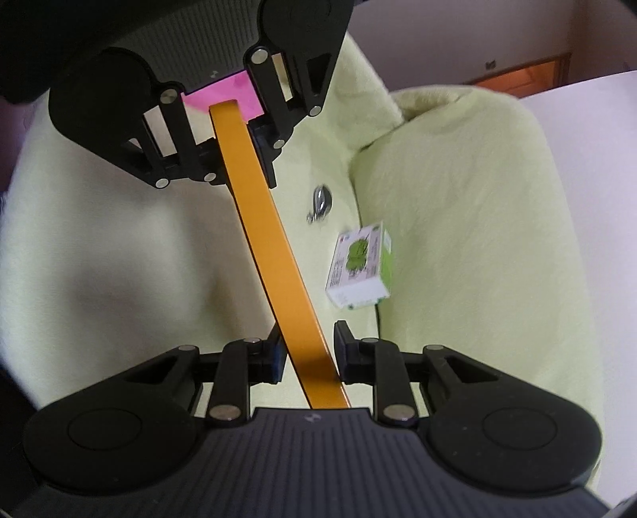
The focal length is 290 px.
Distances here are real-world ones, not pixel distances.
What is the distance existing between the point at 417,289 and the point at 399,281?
38 millimetres

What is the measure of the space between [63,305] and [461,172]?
24.31 inches

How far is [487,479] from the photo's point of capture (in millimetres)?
32

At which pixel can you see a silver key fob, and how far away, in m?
(321, 201), 0.456 m

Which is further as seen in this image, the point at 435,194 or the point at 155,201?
the point at 435,194

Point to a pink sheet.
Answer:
(235,92)

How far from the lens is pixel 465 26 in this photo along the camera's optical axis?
1302 millimetres

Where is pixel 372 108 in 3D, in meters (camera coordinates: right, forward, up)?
(0.128, 0.576, 0.317)

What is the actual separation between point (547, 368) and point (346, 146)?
0.66 meters

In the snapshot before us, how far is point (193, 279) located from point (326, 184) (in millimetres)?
347

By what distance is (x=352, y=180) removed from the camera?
668 millimetres

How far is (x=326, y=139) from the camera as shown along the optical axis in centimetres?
62.4

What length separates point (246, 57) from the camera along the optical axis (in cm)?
9.0

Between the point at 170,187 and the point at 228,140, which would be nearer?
the point at 228,140

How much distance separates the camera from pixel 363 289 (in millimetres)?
403

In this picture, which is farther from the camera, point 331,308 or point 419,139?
point 419,139

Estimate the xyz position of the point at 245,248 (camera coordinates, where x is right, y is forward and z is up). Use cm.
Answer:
(-6.9, 29.5, 0.6)

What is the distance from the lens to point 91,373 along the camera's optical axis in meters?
0.14

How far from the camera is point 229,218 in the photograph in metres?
0.29

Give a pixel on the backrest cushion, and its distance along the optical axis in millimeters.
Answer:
(470,223), 487 millimeters
